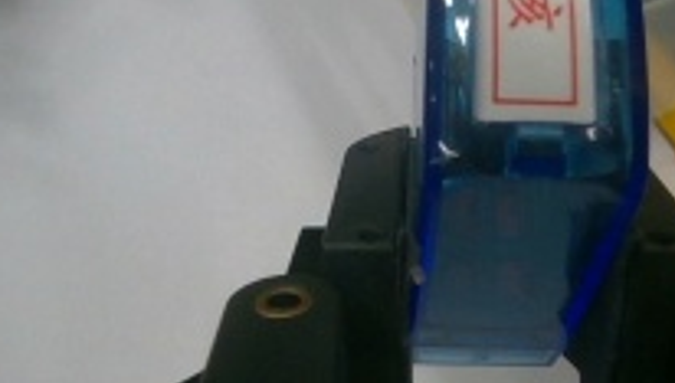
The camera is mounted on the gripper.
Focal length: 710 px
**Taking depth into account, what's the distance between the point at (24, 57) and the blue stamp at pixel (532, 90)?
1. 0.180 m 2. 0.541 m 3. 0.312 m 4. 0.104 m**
3

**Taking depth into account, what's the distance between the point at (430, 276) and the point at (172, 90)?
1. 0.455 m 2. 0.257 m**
2

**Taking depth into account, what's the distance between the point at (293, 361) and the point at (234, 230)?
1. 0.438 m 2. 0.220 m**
2

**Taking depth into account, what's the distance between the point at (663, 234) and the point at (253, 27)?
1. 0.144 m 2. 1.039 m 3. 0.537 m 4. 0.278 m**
4

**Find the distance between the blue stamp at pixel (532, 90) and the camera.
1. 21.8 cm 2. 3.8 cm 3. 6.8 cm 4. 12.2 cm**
3

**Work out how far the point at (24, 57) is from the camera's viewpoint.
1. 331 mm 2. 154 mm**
1

